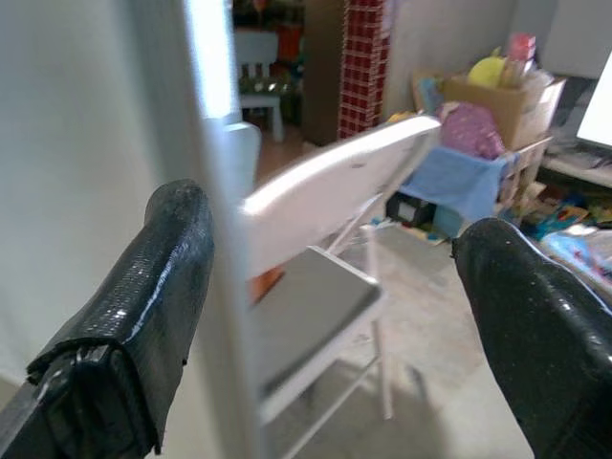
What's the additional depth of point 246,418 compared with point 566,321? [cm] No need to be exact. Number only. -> 27
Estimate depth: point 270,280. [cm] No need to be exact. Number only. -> 70
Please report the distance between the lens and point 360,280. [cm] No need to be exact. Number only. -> 75
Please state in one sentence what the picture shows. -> The picture shows a robot gripper's black fingers in front of a folding chair in a room crowded with household items.
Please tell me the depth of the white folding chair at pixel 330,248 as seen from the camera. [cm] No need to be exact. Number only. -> 81
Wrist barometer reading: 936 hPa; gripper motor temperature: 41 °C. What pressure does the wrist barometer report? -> 936 hPa
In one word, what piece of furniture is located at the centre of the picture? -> Chair
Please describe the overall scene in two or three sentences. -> The view shows a cluttered indoor room, with a folding chair standing on a pale floor behind a blurred vertical edge. Two black, glossy gripper fingers extend into the frame from the lower left and lower right. In the background are a cardboard box filled with items, a blue cloth, and assorted objects piled along the right side.
